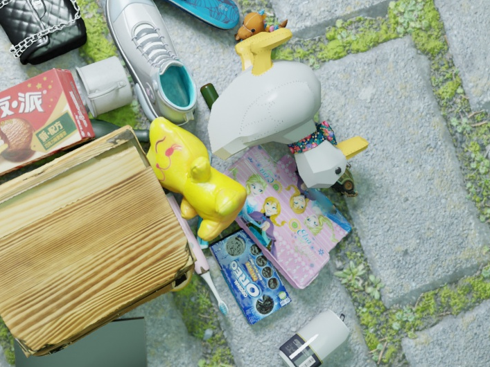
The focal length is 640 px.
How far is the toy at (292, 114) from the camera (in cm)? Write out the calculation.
Endpoints: (236, 43), (333, 184)
Actual size ~ 26.8 cm
Size in the image = sqrt((333 - 236)**2 + (184 - 43)**2) = 171 px
Depth = focal length * actual size / size in the image = 640 * 26.8 / 171 = 100.3 cm
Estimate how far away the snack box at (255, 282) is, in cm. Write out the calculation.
Endpoints: (229, 235), (271, 314)
Actual size ~ 15.0 cm
Size in the image = sqrt((271 - 229)**2 + (314 - 235)**2) = 89 px
Depth = focal length * actual size / size in the image = 640 * 15.0 / 89 = 107.9 cm
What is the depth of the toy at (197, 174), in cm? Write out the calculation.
Endpoints: (149, 128), (234, 220)
Actual size ~ 19.5 cm
Size in the image = sqrt((234 - 149)**2 + (220 - 128)**2) = 125 px
Depth = focal length * actual size / size in the image = 640 * 19.5 / 125 = 99.8 cm
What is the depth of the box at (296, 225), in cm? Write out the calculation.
Endpoints: (237, 158), (328, 261)
Actual size ~ 23.0 cm
Size in the image = sqrt((328 - 237)**2 + (261 - 158)**2) = 137 px
Depth = focal length * actual size / size in the image = 640 * 23.0 / 137 = 107.4 cm
